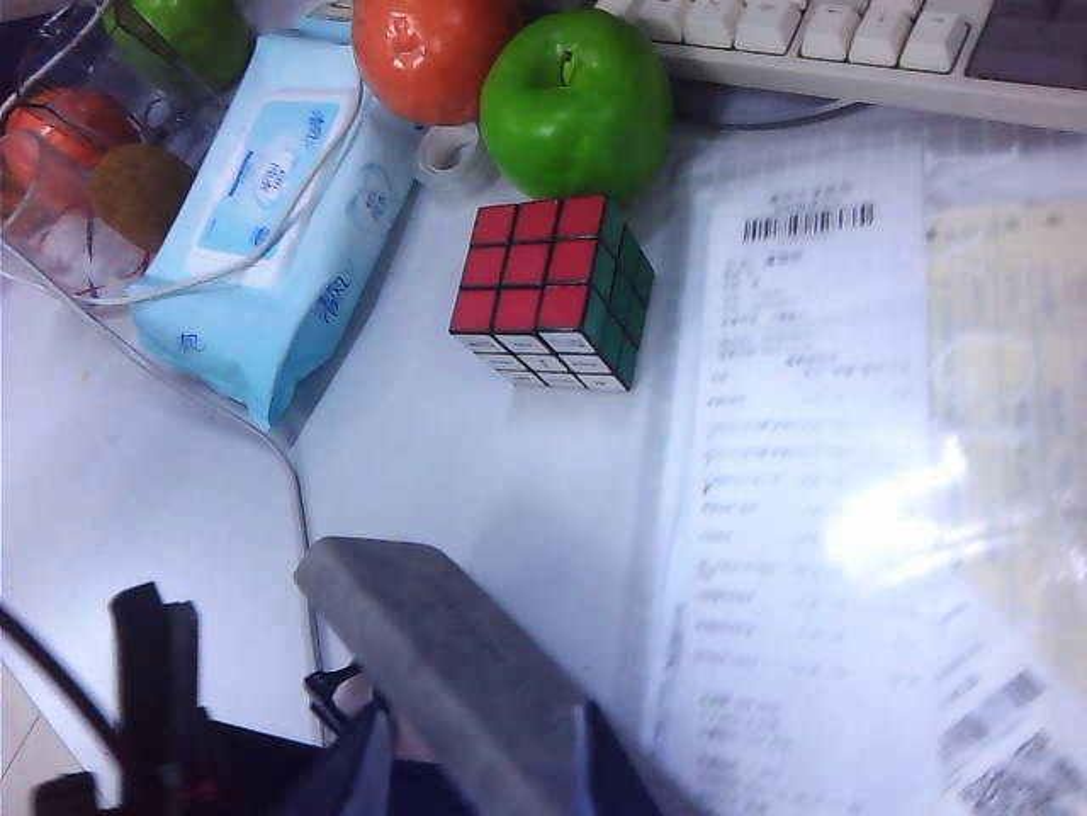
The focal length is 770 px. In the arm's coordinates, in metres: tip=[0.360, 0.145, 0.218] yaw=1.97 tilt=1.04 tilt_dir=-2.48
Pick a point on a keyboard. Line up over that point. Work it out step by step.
Keyboard: at (1006, 60)
Where the gripper would land: (761, 746)
Gap right in the image: about 0.109 m
Gap up in the image: about 0.215 m
Image right, in the arm's axes = (cos(yaw), sin(yaw)) = (cos(1.97), sin(1.97)) = (-0.389, 0.921)
Image up, in the arm's axes = (-sin(yaw), cos(yaw)) = (-0.921, -0.389)
Move = gap right * image right + gap up * image up = 0.109 * (-0.389, 0.921) + 0.215 * (-0.921, -0.389) = (-0.240, 0.017) m
New position = tip + move = (0.360, 0.145) + (-0.240, 0.017) = (0.120, 0.162) m
Length of the move = sqrt((-0.240)^2 + 0.017^2) = 0.241 m
Lined up already (within 0.02 m)? 0.241 >= 0.02, so no
